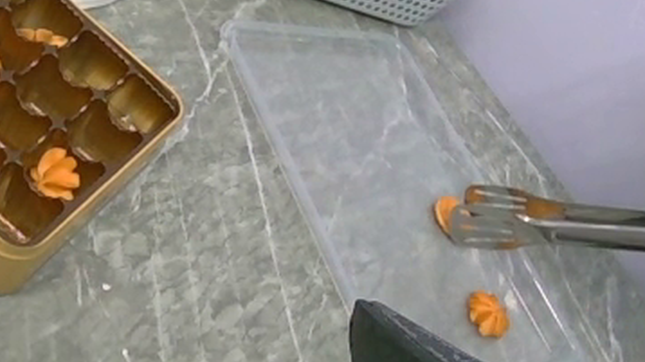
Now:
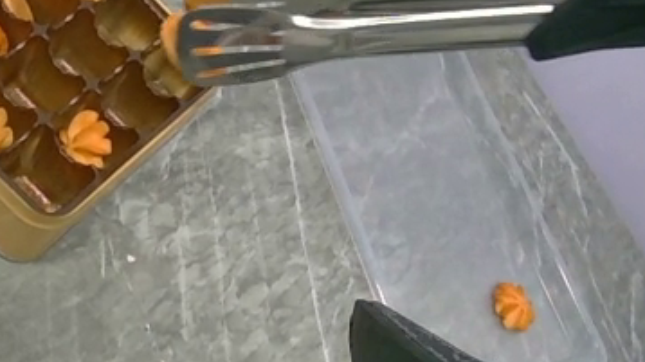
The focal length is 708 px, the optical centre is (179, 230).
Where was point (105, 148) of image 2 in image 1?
[73, 182]
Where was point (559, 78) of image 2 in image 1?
[520, 95]
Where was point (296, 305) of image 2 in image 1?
[271, 323]
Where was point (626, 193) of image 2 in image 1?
[594, 200]
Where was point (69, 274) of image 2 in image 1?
[46, 304]
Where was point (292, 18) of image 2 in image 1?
moved
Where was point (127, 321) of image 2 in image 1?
[104, 346]
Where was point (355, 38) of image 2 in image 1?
moved
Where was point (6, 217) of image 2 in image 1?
out of view
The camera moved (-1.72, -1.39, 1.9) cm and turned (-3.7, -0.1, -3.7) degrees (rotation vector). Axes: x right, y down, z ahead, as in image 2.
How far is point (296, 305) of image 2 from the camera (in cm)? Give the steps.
Same point in image 1: (271, 323)
Lens distortion: small
Corrected for the turn = (271, 323) rotated by (3.7, 0.1, 3.7) degrees = (267, 283)
Parallax in x = 267 − 296 = -29 px
Pixels from centre = 267 − 179 = 88 px
Depth = (focal length × move right − pixels from centre × move ahead) ÷ parallax = (708 × (-1.72) − 88 × 1.9) ÷ (-29) = (-1217.76 − 167.2) ÷ (-29) = -1384.96 ÷ (-29) = 47.8 cm
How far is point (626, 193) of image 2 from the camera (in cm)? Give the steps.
Same point in image 1: (594, 200)
Lens distortion: small
Corrected for the turn = (594, 200) rotated by (3.7, 0.1, 3.7) degrees = (600, 181)
Parallax in x = 600 − 626 = -26 px
Pixels from centre = 600 − 179 = 421 px
Depth = (focal length × move right − pixels from centre × move ahead) ÷ parallax = (708 × (-1.72) − 421 × 1.9) ÷ (-26) = (-1217.76 − 799.9) ÷ (-26) = -2017.66 ÷ (-26) = 77.6 cm
